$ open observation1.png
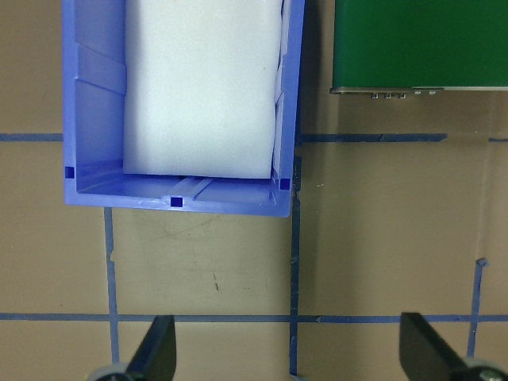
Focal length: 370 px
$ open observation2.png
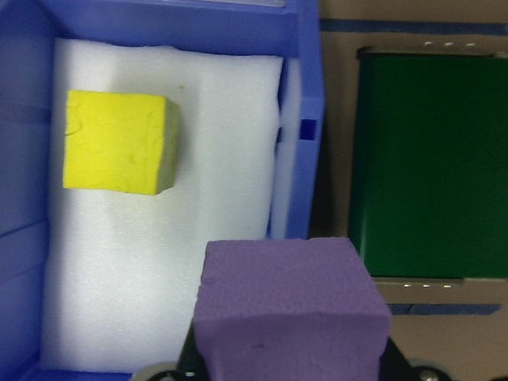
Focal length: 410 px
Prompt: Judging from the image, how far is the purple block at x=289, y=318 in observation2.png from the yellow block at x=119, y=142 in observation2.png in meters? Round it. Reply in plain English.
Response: 0.18 m or so.

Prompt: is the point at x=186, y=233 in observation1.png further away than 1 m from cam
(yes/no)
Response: no

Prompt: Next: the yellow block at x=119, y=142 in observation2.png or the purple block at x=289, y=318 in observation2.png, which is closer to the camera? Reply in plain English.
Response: Closer: the purple block

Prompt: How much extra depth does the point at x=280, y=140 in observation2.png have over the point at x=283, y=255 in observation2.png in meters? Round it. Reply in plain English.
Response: Looks like 0.15 m.

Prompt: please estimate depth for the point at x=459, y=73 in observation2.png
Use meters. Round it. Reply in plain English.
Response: The point at x=459, y=73 in observation2.png sits about 0.27 m away.

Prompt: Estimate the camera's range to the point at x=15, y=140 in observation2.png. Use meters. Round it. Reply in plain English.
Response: Estimated at 0.27 m.

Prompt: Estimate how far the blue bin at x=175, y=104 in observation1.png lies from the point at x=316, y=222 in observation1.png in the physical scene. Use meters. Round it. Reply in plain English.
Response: I get 0.22 m.

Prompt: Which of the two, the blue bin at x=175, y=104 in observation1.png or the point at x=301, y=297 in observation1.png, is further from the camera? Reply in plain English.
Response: Looks like the point at x=301, y=297 in observation1.png.

